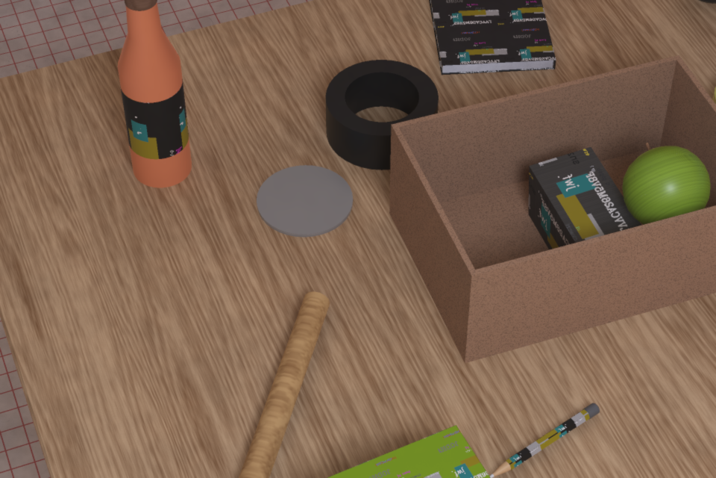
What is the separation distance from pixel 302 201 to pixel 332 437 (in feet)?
0.937

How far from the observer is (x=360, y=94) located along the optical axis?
64.56 inches

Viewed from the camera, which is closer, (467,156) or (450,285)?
(450,285)

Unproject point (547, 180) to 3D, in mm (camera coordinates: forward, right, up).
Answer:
(1485, 180, 55)

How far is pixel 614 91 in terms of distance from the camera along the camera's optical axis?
60.31 inches

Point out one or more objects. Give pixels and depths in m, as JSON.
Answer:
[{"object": "pencil", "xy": [547, 439], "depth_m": 1.357}]

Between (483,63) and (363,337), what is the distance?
0.393m

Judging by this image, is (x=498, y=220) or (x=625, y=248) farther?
(x=498, y=220)

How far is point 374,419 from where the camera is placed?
1.384 meters

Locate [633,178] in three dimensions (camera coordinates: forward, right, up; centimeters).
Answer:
(141.5, 24.9, 5.4)

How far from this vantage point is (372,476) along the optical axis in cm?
125.3

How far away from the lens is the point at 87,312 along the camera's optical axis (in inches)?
57.81

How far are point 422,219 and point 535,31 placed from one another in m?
0.374

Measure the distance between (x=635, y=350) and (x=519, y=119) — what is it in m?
0.251

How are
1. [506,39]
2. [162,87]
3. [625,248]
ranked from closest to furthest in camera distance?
[625,248]
[162,87]
[506,39]

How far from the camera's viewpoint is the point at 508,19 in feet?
5.700

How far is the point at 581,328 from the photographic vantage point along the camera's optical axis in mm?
1450

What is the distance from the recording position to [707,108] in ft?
4.898
